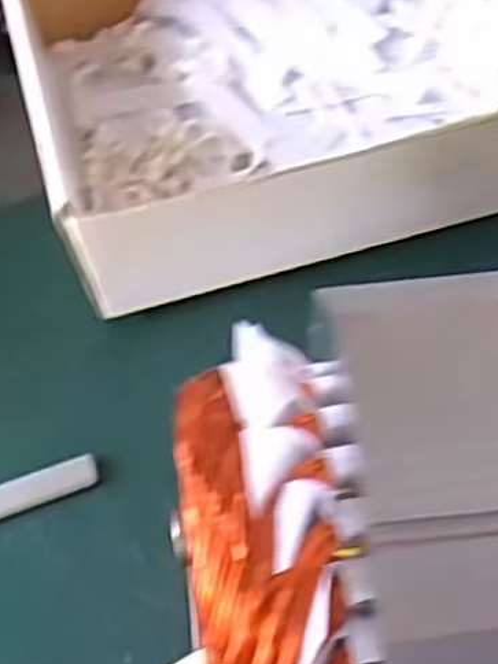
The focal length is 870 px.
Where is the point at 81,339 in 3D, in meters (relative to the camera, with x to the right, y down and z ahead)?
(-0.082, 0.005, 0.437)

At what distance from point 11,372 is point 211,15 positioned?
0.663 ft

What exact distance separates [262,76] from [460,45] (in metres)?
0.098

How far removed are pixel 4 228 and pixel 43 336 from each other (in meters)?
0.066

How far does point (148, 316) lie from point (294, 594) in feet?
0.894

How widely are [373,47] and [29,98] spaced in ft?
0.545

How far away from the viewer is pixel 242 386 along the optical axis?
0.700ft

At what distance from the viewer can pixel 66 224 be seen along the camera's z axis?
35.9 cm

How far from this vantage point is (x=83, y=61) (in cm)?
47.9

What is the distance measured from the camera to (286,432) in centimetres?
20.0

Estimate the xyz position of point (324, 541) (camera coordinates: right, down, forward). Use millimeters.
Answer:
(17, 46, 188)

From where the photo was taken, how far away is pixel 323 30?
454 millimetres

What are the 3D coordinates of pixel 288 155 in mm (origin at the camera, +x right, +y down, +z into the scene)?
(19, -79, 424)

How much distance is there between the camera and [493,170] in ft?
1.331

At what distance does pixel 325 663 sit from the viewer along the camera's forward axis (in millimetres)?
185

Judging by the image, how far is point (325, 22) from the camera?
458 mm

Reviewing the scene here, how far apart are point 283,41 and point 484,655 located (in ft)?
1.108

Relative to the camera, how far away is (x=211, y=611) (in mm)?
182
